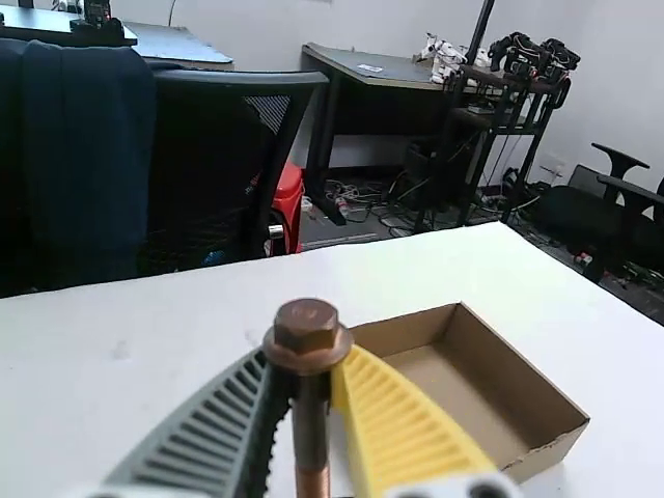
camera range to the spot at pixel 335,76	2.49 m
the spot at pixel 509,220 farther than the spot at pixel 503,101 by	0.41 m
distance between the spot at pixel 503,101 and the spot at pixel 509,220	0.70 m
the spot at pixel 505,257 compared to the spot at pixel 383,23, nearer	the spot at pixel 505,257
the spot at pixel 322,47 distance from lens	2.41 m
depth at the spot at pixel 394,32	2.56 m
